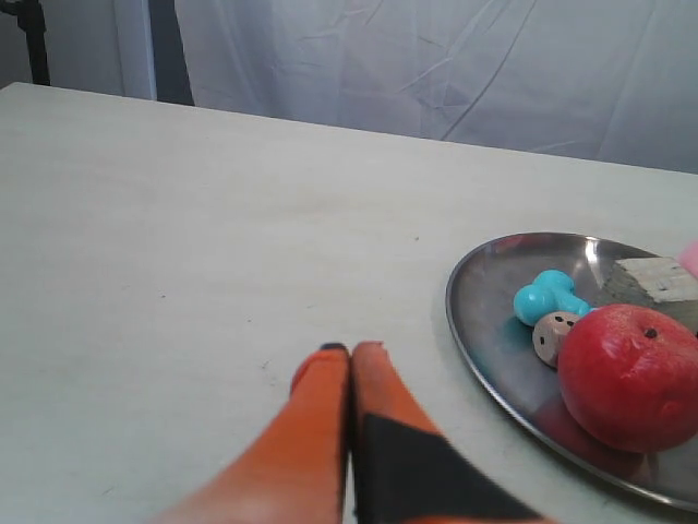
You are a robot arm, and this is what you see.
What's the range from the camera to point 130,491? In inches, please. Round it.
About 10 inches from the camera.
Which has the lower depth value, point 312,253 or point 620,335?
Point 620,335 is closest.
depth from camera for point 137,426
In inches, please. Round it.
12 inches.
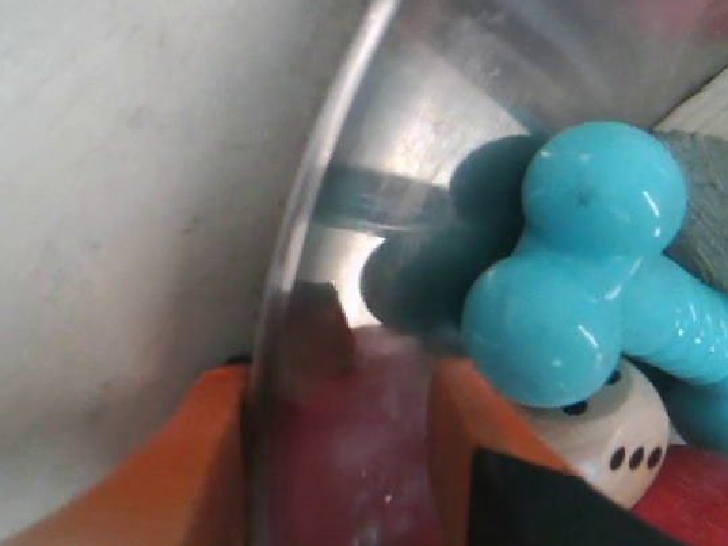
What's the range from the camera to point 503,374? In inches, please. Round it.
About 5 inches from the camera.
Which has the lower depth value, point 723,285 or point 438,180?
Point 438,180 is closest.
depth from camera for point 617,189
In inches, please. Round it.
5 inches.
